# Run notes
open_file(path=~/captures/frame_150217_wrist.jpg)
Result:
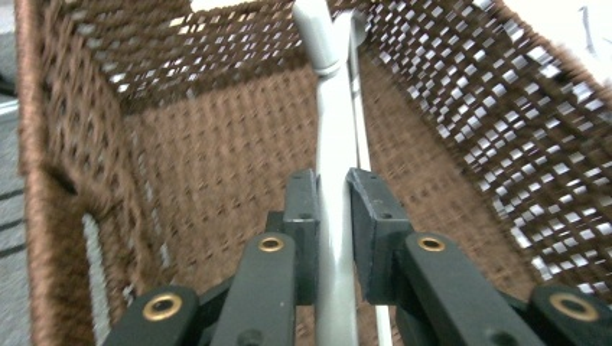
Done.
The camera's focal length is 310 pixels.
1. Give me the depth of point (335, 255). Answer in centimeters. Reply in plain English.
The camera is separated from point (335, 255) by 9.3cm.
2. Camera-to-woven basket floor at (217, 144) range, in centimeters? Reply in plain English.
The woven basket floor at (217, 144) has a depth from the camera of 25.5cm.
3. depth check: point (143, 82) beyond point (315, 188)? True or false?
true
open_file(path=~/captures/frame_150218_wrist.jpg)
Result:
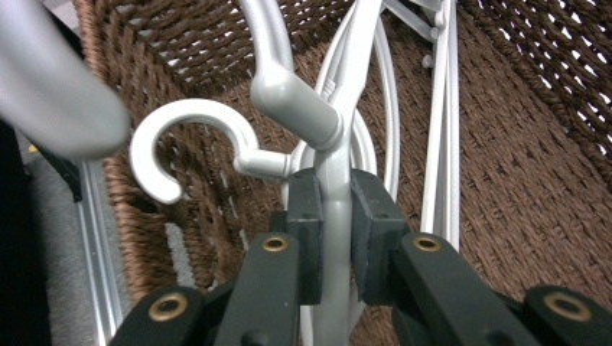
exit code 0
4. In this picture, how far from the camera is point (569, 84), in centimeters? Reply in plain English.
The depth of point (569, 84) is 19.6cm.
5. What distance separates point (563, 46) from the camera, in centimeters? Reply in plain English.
Seen from the camera, point (563, 46) lies at a depth of 18.9cm.
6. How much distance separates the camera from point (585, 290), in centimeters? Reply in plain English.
The camera depth at point (585, 290) is 18.1cm.
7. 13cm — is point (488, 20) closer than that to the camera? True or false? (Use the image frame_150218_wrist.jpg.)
false
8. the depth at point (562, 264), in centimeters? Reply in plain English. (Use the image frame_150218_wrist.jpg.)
The camera's distance to point (562, 264) comes out to 18.6cm.
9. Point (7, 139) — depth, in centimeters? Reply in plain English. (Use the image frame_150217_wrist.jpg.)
Along the camera's viewing axis, point (7, 139) is 103.6cm out.
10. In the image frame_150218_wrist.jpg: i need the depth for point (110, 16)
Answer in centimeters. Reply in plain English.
The depth of point (110, 16) is 19.4cm.
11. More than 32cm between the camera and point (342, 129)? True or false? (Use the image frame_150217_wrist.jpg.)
false
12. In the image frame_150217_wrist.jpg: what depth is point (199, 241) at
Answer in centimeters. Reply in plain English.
The depth of point (199, 241) is 21.6cm.
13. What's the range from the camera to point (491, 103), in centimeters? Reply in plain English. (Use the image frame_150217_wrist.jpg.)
Point (491, 103) has a depth from the camera of 21.3cm.
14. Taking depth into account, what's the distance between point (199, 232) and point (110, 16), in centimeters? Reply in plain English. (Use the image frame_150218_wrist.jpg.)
A straight line from point (199, 232) to point (110, 16) would be 14.6cm long.
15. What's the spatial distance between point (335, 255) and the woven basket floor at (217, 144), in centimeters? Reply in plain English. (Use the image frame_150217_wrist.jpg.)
The segment joining point (335, 255) and the woven basket floor at (217, 144) has a length of 18.7cm.
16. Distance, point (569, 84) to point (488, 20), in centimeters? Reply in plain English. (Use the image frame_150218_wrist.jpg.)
The distance separating point (569, 84) and point (488, 20) is roughly 7.8cm.
